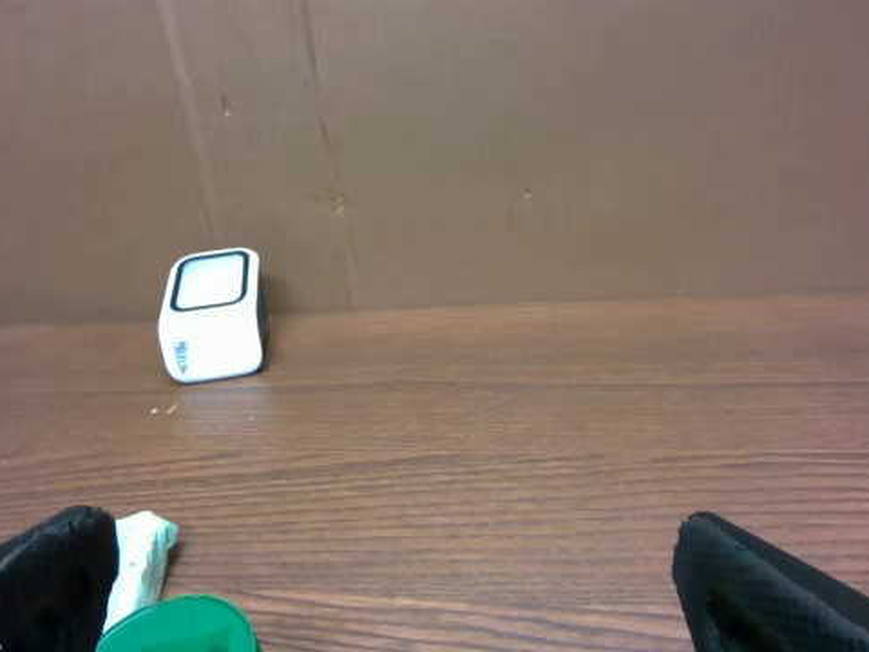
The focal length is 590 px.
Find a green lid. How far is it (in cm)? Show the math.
Position in the image: (194, 623)
Edge pixels: (116, 623), (248, 623)
Size in the image = 248 - 116 = 132 px
Physical size ≈ 4.9 cm
Distance from the camera = focal length × physical size / size in the image = 590 × 4.9 / 132 = 21.9 cm
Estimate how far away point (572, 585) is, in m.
0.30
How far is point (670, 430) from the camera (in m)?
0.40
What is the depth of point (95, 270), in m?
0.71
